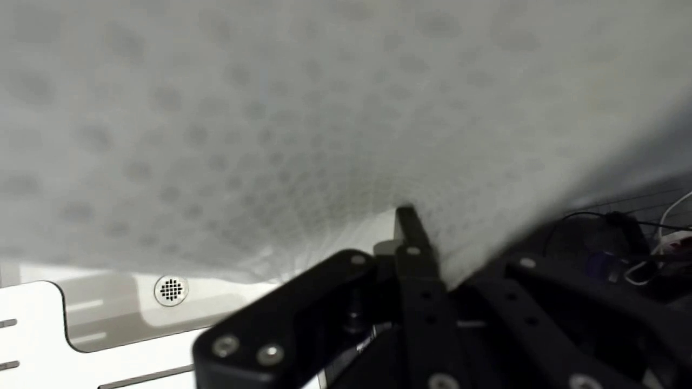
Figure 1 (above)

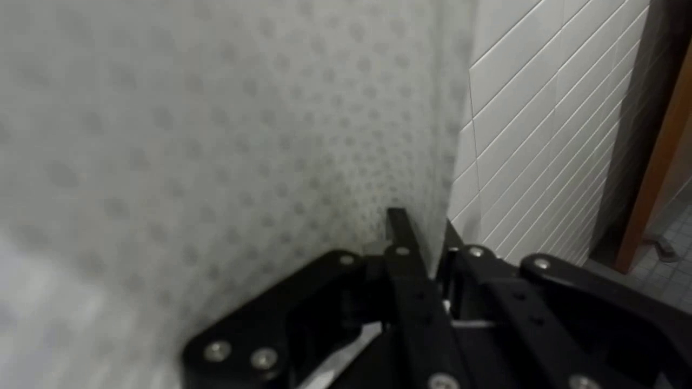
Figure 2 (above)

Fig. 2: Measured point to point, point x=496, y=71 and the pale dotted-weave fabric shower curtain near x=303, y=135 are 0.489m apart.
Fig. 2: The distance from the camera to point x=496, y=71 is 0.547m.
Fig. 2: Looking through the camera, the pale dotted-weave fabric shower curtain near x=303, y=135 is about 0.138m away.
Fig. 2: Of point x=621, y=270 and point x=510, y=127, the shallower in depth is point x=510, y=127.
